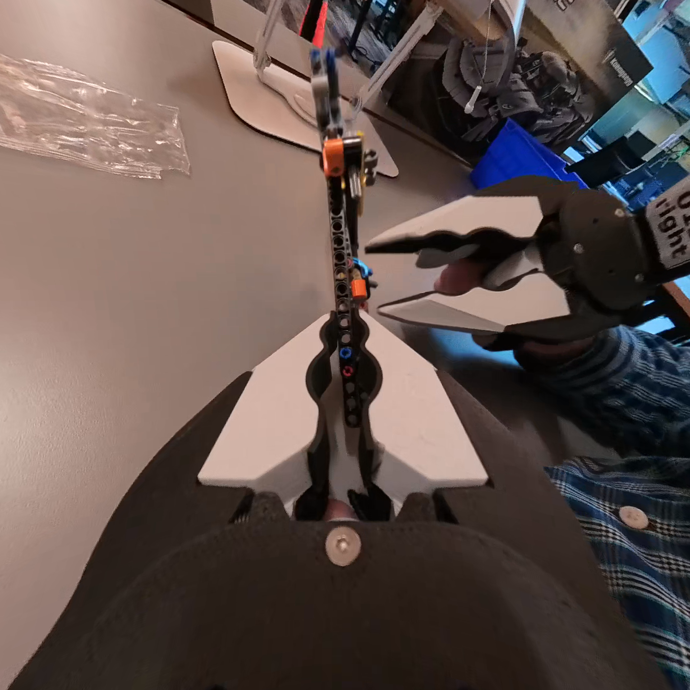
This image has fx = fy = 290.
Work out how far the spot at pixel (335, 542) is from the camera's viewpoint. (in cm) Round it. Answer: about 5 cm
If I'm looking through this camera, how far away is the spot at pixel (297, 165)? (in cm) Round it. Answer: about 30 cm
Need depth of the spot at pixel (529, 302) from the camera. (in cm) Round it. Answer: about 15 cm
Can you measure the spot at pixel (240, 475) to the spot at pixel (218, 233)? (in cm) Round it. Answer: about 19 cm
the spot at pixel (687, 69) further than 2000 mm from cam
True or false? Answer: true
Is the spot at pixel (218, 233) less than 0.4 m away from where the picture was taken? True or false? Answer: true
